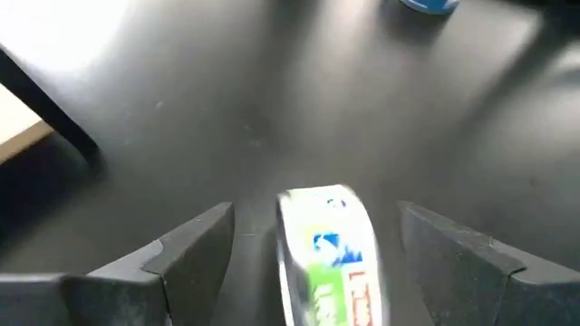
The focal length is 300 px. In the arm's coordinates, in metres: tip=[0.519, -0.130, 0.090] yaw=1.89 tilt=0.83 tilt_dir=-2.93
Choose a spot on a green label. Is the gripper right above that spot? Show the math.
Green label: pixel (319, 280)
Spot straight below the gripper: (313, 225)
Gap right in the picture ≈ 0.001 m
Gap up in the picture ≈ -0.022 m
Picture right, in the arm's axes = (cos(yaw), sin(yaw)) = (cos(1.89), sin(1.89)) = (-0.314, 0.949)
Picture up, in the arm's axes = (-sin(yaw), cos(yaw)) = (-0.949, -0.314)
Move = gap right × picture right + gap up × picture up = 0.001 × (-0.314, 0.949) + (-0.022) × (-0.949, -0.314) = (0.021, 0.008) m
Goal = tip + move = (0.519, -0.130) + (0.021, 0.008) = (0.540, -0.122) m
Distance to move = √(0.021² + 0.008²) = 0.022 m
Lined up (within 0.02 m)? 0.022 ≥ 0.02, so no
